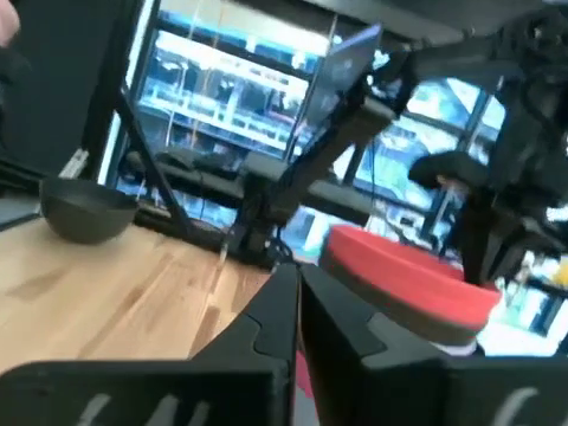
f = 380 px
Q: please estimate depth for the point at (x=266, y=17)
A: Approximately 3.36 meters.
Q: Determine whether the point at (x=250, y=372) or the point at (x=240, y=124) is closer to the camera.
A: The point at (x=250, y=372).
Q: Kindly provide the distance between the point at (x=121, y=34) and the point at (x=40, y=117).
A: Approximately 0.24 meters.
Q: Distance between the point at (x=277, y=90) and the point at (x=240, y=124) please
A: Approximately 0.45 meters.
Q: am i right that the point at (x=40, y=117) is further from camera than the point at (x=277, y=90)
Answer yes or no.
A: No.
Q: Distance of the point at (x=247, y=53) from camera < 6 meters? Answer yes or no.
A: Yes.
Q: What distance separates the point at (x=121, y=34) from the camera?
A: Approximately 0.68 meters.
